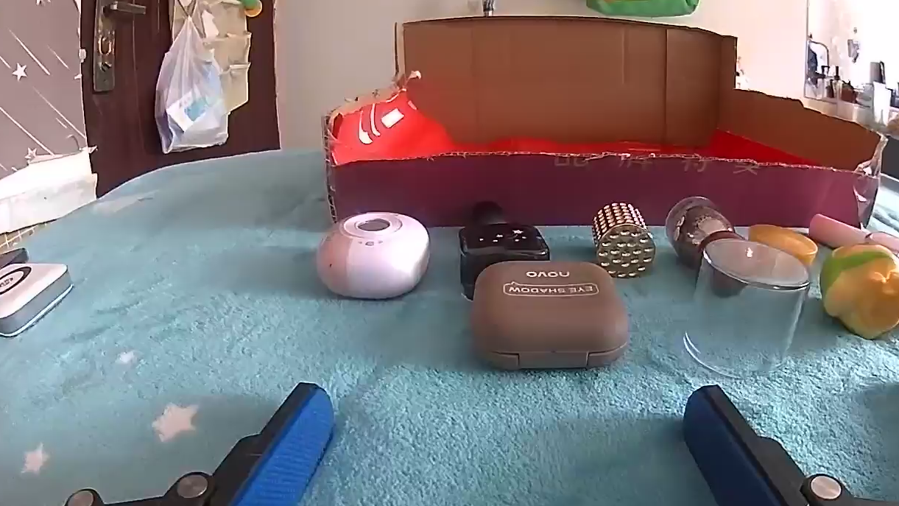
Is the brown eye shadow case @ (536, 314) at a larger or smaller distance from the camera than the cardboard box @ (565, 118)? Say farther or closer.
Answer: closer
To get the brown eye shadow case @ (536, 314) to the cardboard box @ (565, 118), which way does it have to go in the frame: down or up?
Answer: up
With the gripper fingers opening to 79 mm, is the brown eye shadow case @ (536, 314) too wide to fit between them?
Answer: no
